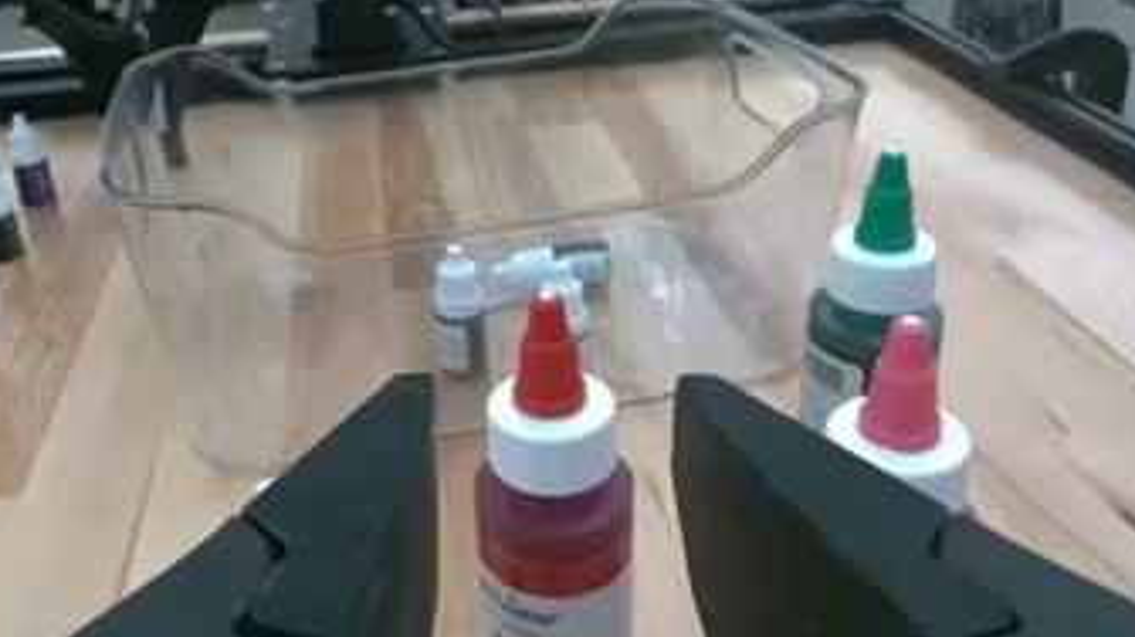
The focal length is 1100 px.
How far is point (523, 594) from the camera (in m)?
0.235
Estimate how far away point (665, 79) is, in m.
0.453
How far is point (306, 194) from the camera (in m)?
0.429
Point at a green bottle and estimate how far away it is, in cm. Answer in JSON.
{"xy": [879, 282], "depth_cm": 28.3}
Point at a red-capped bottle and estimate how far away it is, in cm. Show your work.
Location: (557, 489)
Endpoints: (479, 535), (631, 535)
Size in pixels = 631 - 479 = 152 px
Real size ≈ 3.2 cm
Distance = focal length * real size / size in pixels = 1100 * 3.2 / 152 = 23.2 cm
